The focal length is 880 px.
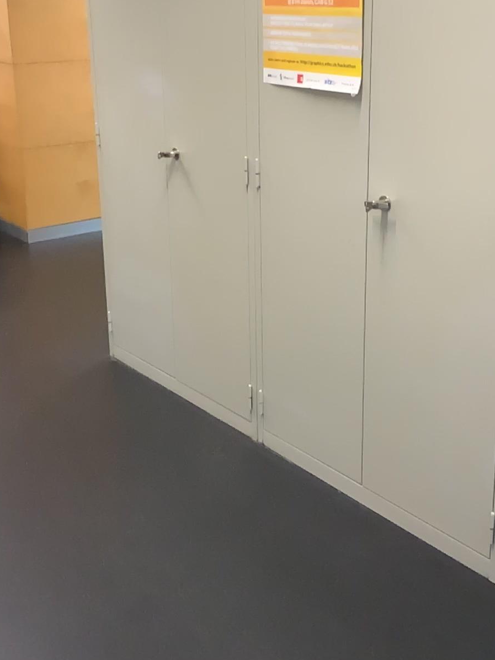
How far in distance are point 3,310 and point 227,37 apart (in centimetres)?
216

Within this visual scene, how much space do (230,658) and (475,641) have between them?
583 mm

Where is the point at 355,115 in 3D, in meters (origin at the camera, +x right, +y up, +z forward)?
(0.29, 0.58, 2.35)

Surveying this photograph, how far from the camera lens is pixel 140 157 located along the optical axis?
10.8 ft

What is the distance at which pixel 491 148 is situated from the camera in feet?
6.69

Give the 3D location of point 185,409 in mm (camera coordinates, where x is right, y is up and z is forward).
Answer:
(-228, -292, 3326)

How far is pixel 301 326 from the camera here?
2.76 m

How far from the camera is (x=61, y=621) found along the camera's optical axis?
7.51 feet

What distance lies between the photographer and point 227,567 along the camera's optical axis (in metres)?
2.48

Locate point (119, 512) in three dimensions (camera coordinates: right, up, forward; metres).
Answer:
(-0.38, -0.54, 2.72)

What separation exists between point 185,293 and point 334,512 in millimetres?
1007

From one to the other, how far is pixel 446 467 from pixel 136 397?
1398 millimetres

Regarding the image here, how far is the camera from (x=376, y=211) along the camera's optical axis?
7.75 feet

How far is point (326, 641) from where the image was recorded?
219cm

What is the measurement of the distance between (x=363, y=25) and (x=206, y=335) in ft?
4.44

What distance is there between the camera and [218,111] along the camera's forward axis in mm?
2832

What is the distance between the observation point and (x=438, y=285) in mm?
2281

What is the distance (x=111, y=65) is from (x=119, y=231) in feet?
2.16
